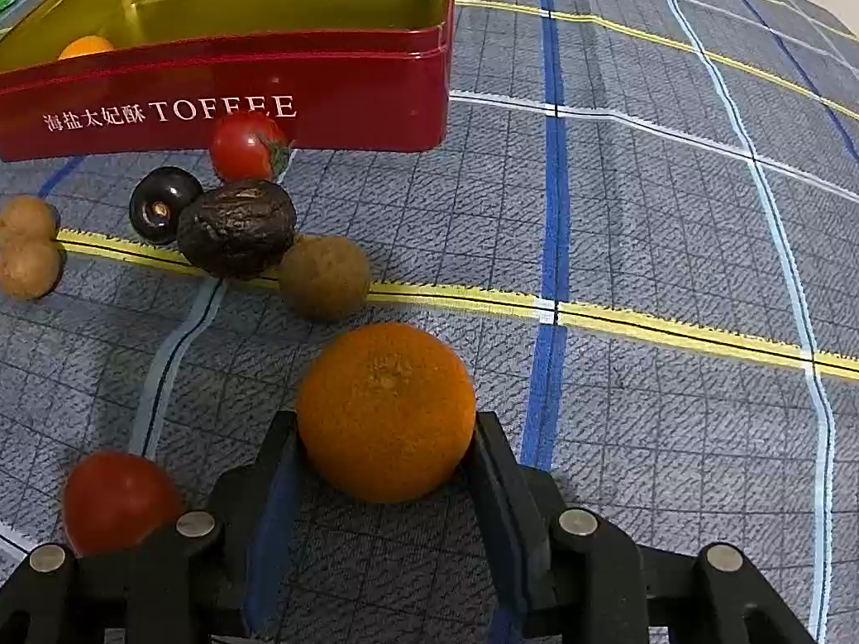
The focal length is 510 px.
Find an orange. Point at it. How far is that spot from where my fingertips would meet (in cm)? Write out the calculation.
Where the fingertips would meet: at (387, 438), depth ~ 12.9 cm
Orange: at (384, 406), depth ~ 10.2 cm
Ahead = object depth - fingertip depth = 10.2 - 12.9 = -2.7 cm
Right of the fingertips ~ -0.1 cm
Down from the fingertips ~ -1.4 cm
Straight-line distance = sqrt(ahead**2 + right**2 + down**2) = sqrt((-2.7)**2 + (-0.1)**2 + (-1.4)**2) = 3.0 cm
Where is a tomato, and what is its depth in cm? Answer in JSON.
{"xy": [251, 148], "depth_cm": 16.6}
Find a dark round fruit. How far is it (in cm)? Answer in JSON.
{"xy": [169, 189], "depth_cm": 15.5}
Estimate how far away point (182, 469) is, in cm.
12.5
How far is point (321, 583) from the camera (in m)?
0.11
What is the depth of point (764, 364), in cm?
13.5
